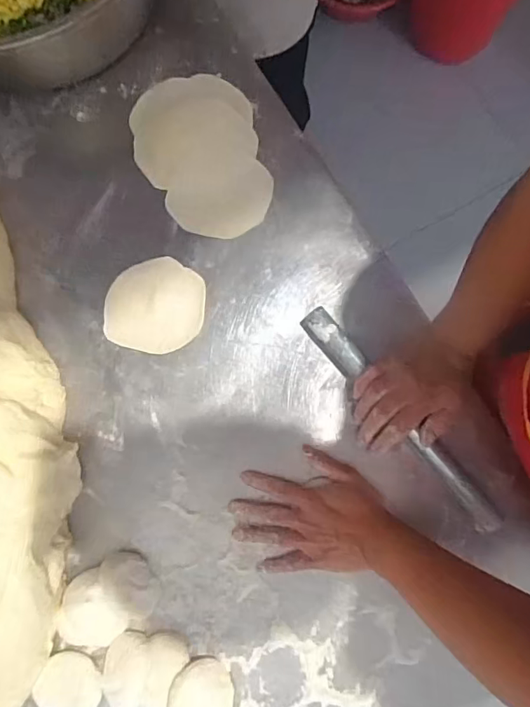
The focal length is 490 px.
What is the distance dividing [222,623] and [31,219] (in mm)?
518

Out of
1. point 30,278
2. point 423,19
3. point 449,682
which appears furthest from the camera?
point 423,19

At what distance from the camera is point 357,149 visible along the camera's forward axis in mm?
1751

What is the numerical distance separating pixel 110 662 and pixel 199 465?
8.08 inches

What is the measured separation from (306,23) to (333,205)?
2.433ft

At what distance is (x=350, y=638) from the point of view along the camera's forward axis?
507mm

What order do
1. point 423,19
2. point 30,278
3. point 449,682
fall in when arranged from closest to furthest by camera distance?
point 449,682, point 30,278, point 423,19

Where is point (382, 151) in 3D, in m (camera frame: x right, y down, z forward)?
(0.421, -0.723, 1.756)

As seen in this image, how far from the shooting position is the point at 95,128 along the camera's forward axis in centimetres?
63.0

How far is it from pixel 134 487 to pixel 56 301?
236 millimetres

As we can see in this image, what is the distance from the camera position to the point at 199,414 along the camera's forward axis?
21.84 inches

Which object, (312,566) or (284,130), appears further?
(284,130)

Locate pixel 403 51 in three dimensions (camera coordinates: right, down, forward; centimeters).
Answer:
(44.1, -96.1, 156.8)

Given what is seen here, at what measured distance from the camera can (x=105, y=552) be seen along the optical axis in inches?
20.62

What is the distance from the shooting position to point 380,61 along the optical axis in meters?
1.594

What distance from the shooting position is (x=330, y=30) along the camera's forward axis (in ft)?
4.980

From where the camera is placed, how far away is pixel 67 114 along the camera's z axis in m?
0.629

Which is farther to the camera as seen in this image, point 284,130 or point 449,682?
point 284,130

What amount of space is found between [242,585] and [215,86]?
1.930ft

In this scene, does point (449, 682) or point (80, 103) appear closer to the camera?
point (449, 682)

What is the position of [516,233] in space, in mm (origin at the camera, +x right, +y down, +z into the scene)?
(211, -101, 413)

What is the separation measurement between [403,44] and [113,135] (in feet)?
4.327

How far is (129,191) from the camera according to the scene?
604 mm
